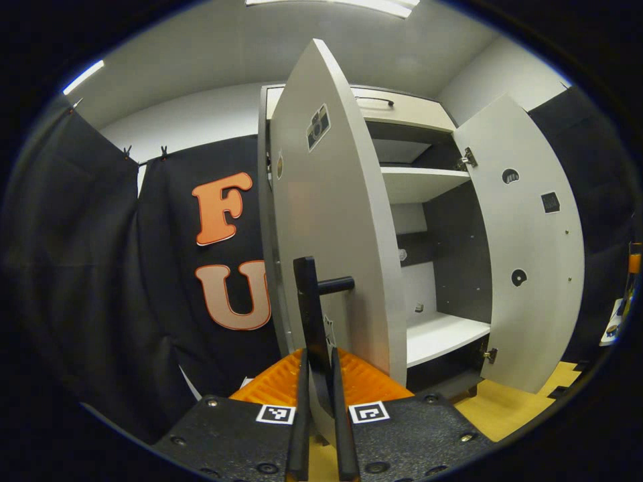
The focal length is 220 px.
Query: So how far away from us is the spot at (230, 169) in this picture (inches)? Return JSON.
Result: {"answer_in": 13.2}
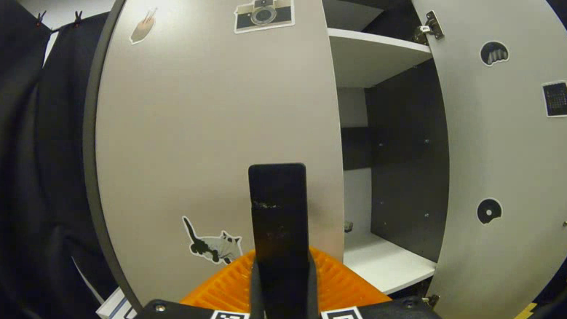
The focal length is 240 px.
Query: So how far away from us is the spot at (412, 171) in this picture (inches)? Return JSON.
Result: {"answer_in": 6.9}
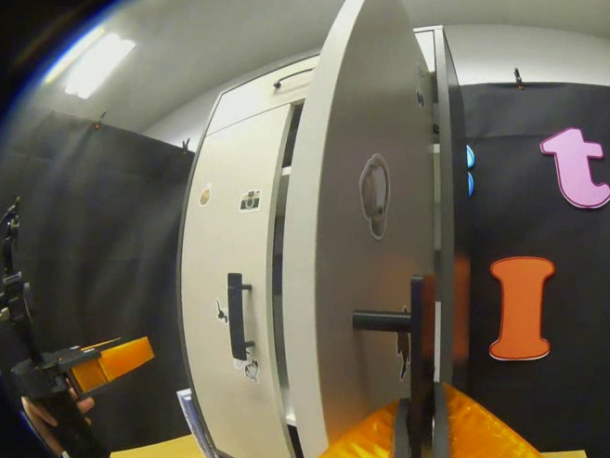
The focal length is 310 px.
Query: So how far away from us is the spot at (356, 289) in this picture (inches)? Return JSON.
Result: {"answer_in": 5.5}
